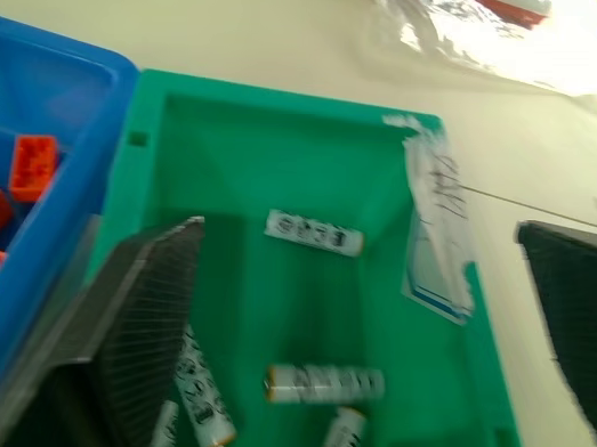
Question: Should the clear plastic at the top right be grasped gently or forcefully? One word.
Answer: Gently

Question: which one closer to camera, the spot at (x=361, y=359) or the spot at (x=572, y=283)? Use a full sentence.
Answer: The spot at (x=361, y=359) and the spot at (x=572, y=283) differ in depth, and the closer of them is the spot at (x=572, y=283).

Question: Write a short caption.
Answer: Loose batteries lie in a green tray beneath a gripper.

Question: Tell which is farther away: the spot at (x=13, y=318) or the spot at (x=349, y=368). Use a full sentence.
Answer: Of the two, the spot at (x=13, y=318) and the spot at (x=349, y=368), the farther is the spot at (x=349, y=368).

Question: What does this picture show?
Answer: A gripper's dark fingers are over a green tray holding several batteries, with a blue bin containing red pieces beside it on a pale surface.

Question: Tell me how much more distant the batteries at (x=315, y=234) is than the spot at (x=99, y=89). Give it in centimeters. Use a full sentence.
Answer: The difference in camera distance, the batteries at (x=315, y=234) minus the spot at (x=99, y=89), is 4.5 centimetres.

